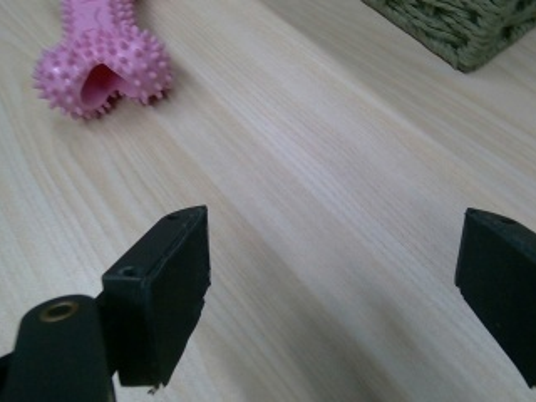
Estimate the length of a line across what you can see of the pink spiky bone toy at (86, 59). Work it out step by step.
True span ~ 5.2 cm
Edges: (41, 59), (168, 59)
Apparent span = 168 - 41 = 127 px
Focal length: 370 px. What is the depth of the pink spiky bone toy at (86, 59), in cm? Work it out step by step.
Depth = focal length * true span / apparent span = 370 * 5.2 / 127 = 15.1 cm
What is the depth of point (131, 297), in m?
0.063
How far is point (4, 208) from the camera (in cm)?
15.6
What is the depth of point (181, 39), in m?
0.196
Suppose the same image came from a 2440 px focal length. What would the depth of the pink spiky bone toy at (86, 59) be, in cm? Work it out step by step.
Depth = focal length * true span / apparent span = 2440 * 5.2 / 127 = 99.9 cm
